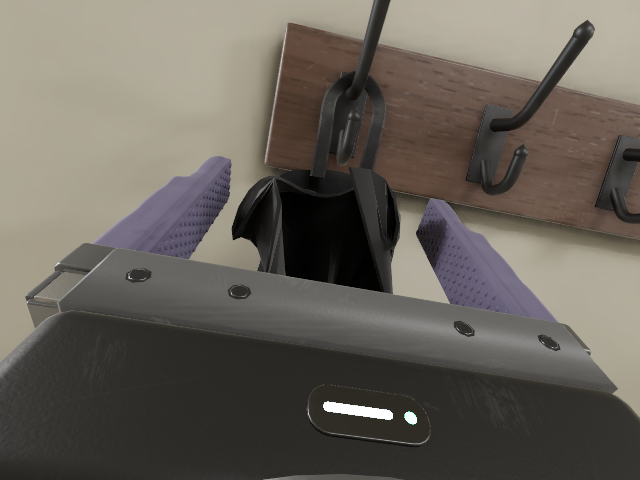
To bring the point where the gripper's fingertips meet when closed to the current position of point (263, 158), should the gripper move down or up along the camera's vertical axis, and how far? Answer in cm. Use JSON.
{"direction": "up", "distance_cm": 4.2}

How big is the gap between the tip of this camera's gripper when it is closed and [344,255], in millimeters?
35

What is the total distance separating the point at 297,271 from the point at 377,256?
0.069 m

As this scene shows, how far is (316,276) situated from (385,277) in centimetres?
4.1

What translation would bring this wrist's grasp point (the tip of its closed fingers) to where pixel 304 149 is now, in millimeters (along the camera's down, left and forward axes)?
(-44, 16, 58)

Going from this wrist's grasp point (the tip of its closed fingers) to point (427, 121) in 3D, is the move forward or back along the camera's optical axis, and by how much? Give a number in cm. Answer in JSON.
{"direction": "forward", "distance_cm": 5.8}

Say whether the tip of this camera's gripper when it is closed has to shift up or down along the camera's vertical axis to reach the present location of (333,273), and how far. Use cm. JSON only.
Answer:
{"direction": "down", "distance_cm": 4.3}

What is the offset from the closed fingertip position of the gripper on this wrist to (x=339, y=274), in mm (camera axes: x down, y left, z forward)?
(44, -7, 11)

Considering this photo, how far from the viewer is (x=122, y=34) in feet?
0.786

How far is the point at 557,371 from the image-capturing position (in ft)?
0.221

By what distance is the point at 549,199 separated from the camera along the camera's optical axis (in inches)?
10.17

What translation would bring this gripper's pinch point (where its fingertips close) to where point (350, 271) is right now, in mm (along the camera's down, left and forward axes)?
(42, -13, 11)

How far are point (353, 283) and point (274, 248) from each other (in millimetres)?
95

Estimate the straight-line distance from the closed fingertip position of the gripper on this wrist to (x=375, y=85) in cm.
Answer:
8.5

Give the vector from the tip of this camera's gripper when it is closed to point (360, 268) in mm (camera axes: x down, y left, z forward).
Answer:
(41, -20, 17)

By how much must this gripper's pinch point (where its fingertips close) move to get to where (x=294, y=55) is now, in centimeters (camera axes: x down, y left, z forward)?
(-10.7, 2.3, 4.5)

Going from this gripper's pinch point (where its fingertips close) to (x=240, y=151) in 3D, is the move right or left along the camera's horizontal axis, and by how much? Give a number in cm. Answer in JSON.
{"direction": "left", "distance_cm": 6.8}

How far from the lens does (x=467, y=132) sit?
0.805 ft

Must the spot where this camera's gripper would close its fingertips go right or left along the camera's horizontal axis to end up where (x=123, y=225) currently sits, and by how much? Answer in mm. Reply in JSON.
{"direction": "left", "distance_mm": 65}

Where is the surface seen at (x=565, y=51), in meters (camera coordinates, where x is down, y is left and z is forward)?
(-0.105, -0.136, 0.180)
